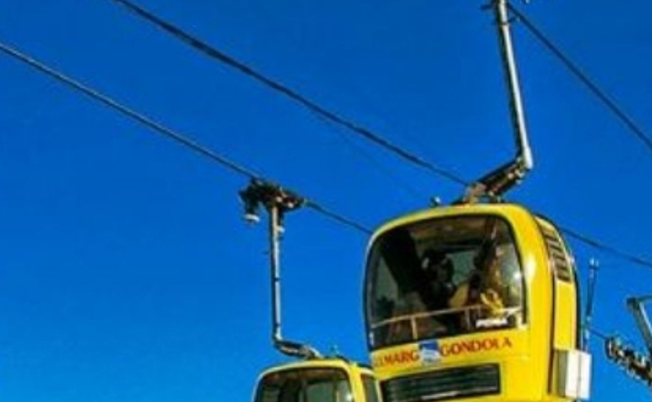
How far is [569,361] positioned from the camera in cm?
1342

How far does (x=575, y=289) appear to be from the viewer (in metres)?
13.8

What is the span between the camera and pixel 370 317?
13.9 m

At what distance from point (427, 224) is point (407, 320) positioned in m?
0.88

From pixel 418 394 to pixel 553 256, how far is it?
1.70 metres

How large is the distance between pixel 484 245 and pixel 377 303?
4.09 ft

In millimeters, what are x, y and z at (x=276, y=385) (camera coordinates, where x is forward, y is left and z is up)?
(19071, 628, -2346)

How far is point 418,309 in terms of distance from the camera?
13500 millimetres

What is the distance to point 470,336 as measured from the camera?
13.1 m

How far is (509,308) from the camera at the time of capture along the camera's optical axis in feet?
42.7

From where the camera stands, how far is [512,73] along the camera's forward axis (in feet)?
44.9

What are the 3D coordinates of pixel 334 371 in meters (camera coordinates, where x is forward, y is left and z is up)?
(18.92, -0.11, -2.14)

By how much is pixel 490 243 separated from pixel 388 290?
1.14m

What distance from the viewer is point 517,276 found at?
1302cm

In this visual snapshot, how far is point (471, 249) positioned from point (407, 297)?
78 centimetres

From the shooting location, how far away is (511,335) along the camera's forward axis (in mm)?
12963

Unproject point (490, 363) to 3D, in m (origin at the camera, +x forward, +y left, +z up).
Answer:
(12.93, -1.40, -1.39)

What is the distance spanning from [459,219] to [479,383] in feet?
4.73
